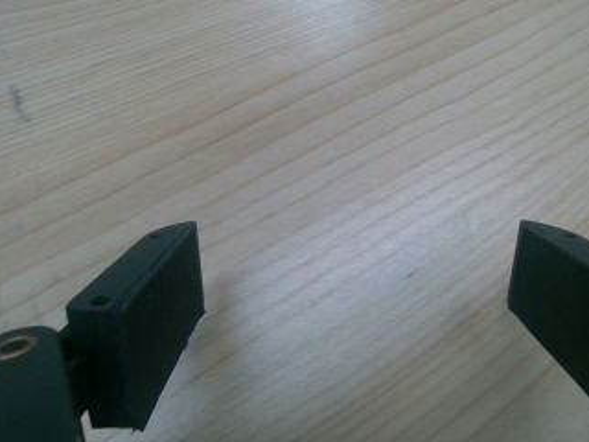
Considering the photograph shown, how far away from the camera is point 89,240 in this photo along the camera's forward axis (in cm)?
12.3

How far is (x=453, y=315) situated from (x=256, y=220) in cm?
6.4

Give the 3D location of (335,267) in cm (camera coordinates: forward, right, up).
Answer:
(11.8, 1.2, -1.4)

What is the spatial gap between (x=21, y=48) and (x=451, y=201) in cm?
16.8

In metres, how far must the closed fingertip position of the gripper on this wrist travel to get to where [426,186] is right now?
0.036

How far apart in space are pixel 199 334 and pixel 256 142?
6.4 centimetres

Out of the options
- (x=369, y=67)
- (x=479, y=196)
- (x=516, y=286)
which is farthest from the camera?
(x=369, y=67)

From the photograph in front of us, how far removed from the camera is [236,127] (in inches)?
5.48

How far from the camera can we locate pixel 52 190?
0.131 metres

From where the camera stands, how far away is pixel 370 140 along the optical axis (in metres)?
0.136

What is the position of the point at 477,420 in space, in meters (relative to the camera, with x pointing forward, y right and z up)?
(0.100, 0.047, -0.051)

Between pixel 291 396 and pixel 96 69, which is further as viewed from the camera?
pixel 96 69

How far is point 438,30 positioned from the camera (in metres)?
0.157

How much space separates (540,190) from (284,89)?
9.5 centimetres

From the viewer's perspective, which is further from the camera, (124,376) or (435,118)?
(435,118)

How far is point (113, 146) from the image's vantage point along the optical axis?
13.7 centimetres

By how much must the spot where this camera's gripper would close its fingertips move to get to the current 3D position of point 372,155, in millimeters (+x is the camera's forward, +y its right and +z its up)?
(21, 11, 30)

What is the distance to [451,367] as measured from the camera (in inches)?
4.15

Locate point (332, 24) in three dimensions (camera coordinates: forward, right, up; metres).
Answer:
(0.159, 0.015, 0.079)

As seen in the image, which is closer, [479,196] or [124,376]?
[124,376]

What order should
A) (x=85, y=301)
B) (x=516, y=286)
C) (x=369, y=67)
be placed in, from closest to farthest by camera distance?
(x=85, y=301) → (x=516, y=286) → (x=369, y=67)

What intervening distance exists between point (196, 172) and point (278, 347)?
0.062 m

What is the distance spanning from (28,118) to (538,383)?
18.1 cm

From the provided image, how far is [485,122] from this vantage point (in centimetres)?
13.8

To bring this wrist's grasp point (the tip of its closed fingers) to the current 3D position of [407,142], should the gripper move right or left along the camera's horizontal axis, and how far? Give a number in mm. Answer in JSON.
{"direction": "right", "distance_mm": 23}

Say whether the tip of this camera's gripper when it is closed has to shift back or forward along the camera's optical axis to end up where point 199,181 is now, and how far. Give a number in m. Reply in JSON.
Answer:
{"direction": "forward", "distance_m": 0.018}

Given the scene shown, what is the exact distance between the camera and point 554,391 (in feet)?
0.335
